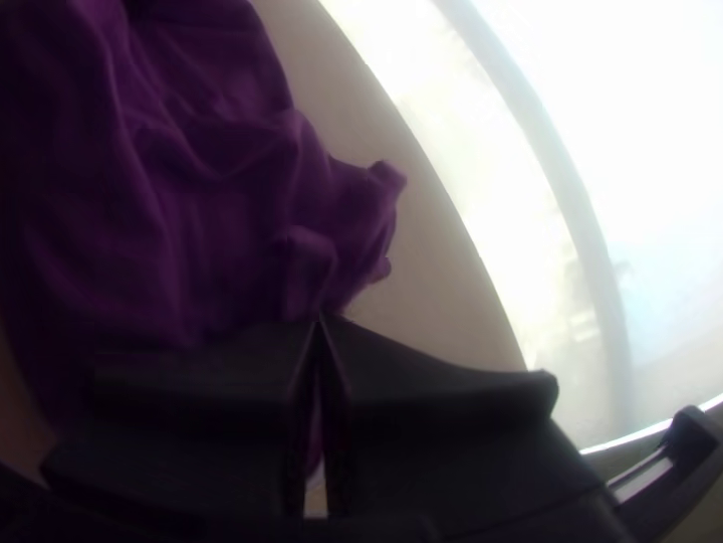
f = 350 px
How far from the camera would you say the surface at (322,57) is?
(A) 12.0 inches
(B) 5.8 inches
A
Looking at this photo, what's the depth of the surface at (456,47)?
(A) 38.5 inches
(B) 17.9 inches
B
Give me the direct distance from the surface at (228,160) to the surface at (322,57).
(A) 4.6 inches
(B) 37.4 inches
(C) 18.6 inches
(D) 9.3 inches
D
Depth reading at the surface at (228,160)?
(A) 3.7 inches
(B) 5.6 inches
B
